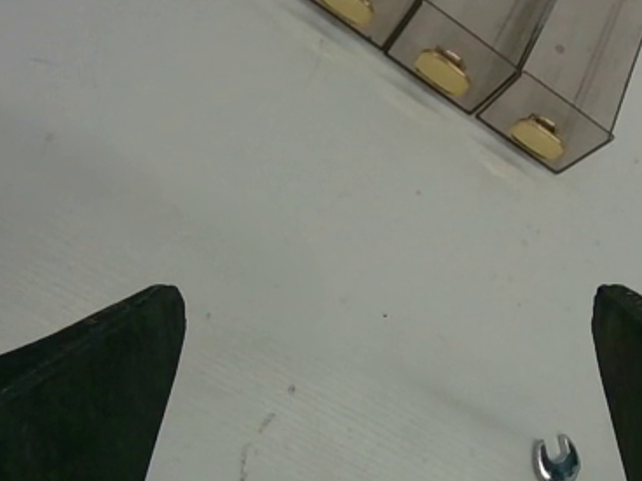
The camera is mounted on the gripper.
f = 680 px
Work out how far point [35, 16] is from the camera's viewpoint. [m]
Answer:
0.413
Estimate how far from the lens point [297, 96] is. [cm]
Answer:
44.6
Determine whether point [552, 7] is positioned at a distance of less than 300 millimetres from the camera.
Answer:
no
